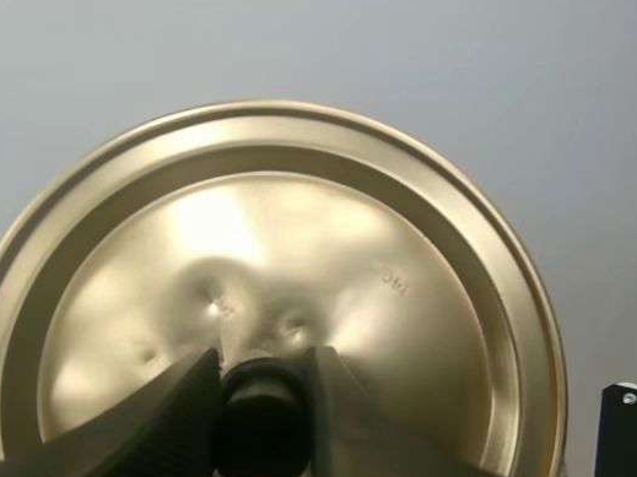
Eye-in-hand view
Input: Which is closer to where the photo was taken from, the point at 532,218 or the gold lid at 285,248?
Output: the gold lid at 285,248
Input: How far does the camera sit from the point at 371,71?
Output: about 372 mm
